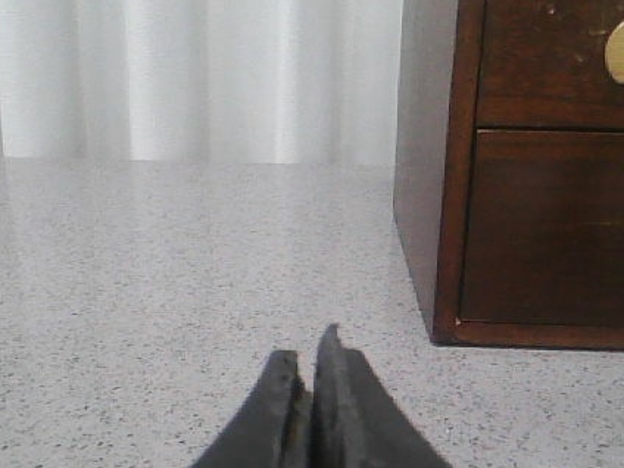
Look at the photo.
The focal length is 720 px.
<question>I'm checking: the cabinet near (x=437, y=139) further than 600 mm from the camera?</question>
<answer>Nope.</answer>
<question>Do you think the spot at (x=286, y=321) or the spot at (x=39, y=130) is closer to the camera?</question>
<answer>The spot at (x=286, y=321).</answer>
<question>What's the camera depth reading for the bare desk near (x=68, y=359)?</question>
<answer>361 mm.</answer>
<question>Tell me the distance from the camera to the spot at (x=564, y=74).</question>
<answer>333 mm.</answer>
<question>distance camera the spot at (x=524, y=359)</question>
<answer>366 mm.</answer>
